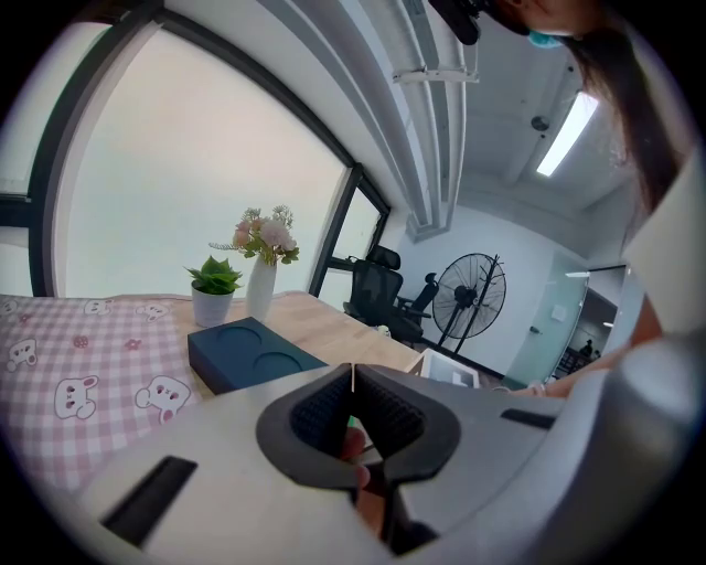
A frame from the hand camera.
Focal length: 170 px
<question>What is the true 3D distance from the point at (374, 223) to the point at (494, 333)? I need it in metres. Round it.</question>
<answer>~2.68 metres.</answer>
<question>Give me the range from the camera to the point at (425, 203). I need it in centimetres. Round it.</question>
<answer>~202 centimetres.</answer>
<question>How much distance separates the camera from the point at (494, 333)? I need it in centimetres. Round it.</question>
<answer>~225 centimetres.</answer>
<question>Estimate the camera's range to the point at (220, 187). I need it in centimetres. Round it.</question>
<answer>~63 centimetres.</answer>
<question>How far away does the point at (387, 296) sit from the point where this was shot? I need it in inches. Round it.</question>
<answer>~61 inches.</answer>
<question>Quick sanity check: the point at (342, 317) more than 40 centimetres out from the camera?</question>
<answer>Yep.</answer>
